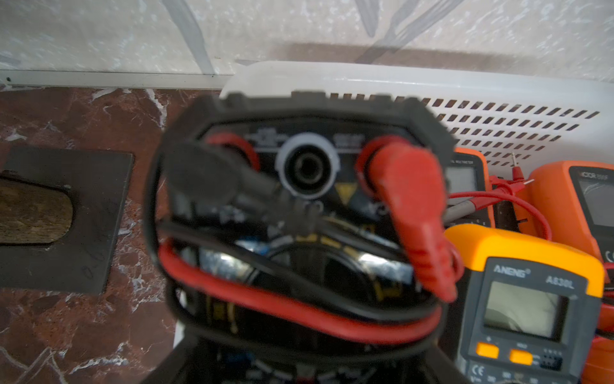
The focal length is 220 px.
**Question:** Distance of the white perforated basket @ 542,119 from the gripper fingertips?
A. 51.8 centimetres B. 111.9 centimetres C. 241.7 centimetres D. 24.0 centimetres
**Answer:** D.

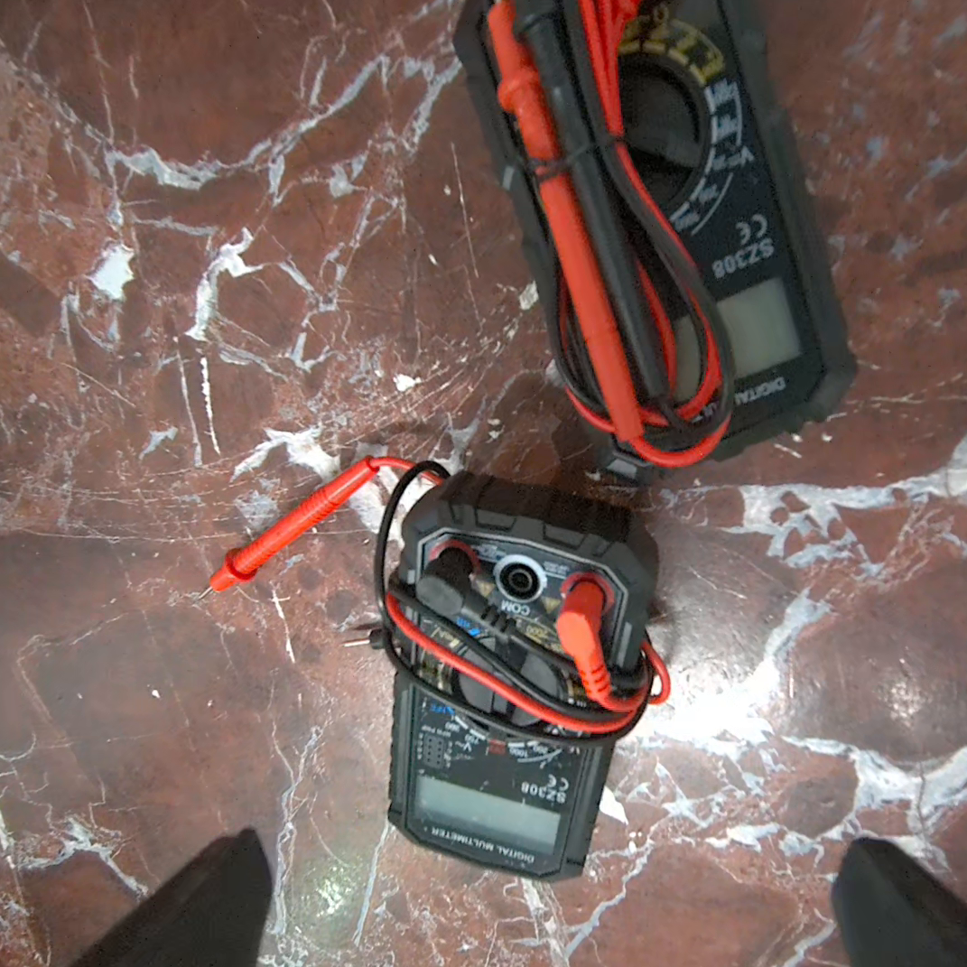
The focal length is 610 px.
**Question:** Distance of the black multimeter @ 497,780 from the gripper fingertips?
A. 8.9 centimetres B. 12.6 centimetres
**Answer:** A.

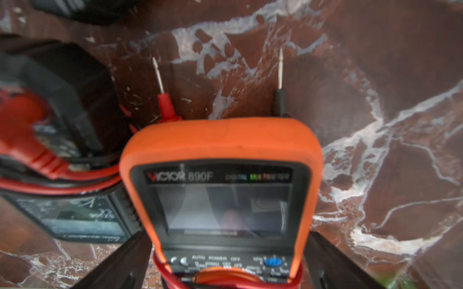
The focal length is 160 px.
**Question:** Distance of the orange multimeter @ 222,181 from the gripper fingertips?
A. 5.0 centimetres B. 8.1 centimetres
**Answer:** A.

